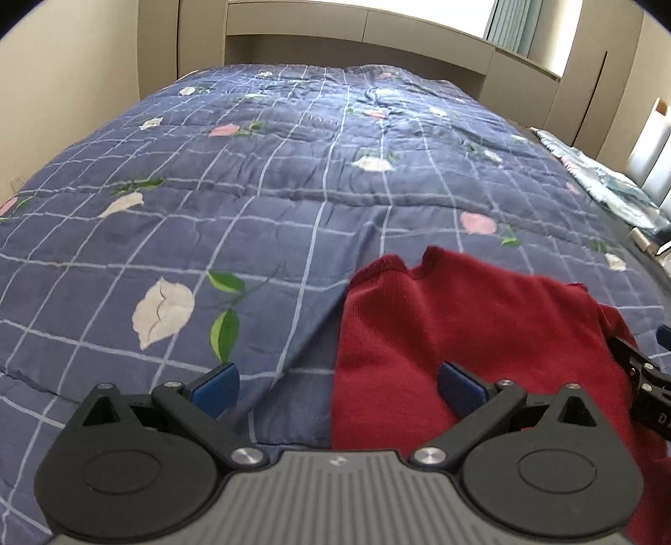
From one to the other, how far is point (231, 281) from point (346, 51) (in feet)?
5.507

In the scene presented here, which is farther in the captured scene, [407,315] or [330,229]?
[330,229]

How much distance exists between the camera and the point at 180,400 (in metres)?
0.081

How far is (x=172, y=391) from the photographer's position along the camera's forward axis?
0.085 metres

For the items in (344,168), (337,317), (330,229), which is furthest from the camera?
(344,168)

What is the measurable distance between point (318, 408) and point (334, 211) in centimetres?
18.3

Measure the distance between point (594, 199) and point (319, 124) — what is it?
707 millimetres

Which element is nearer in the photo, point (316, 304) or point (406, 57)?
point (316, 304)

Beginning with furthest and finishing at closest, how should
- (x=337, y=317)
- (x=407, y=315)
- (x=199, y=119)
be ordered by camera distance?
(x=199, y=119) → (x=337, y=317) → (x=407, y=315)

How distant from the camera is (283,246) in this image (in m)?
0.235

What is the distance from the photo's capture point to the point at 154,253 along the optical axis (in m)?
0.209

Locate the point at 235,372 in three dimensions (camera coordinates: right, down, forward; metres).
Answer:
(-0.045, 0.036, 0.128)

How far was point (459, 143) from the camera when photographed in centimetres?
45.9

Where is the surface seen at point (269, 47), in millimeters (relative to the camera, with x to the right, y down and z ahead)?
(-384, -1354, 1314)

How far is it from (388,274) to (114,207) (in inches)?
10.66

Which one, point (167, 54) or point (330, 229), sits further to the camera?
point (167, 54)

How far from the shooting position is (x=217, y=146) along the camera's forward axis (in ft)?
1.139

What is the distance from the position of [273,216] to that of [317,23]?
4.911 feet

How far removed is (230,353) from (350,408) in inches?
3.06

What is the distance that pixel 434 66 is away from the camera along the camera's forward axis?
1311 millimetres

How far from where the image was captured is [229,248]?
224mm

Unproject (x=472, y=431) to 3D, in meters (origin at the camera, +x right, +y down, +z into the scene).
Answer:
(0.034, 0.036, 0.068)

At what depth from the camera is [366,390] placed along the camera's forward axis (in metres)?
0.136
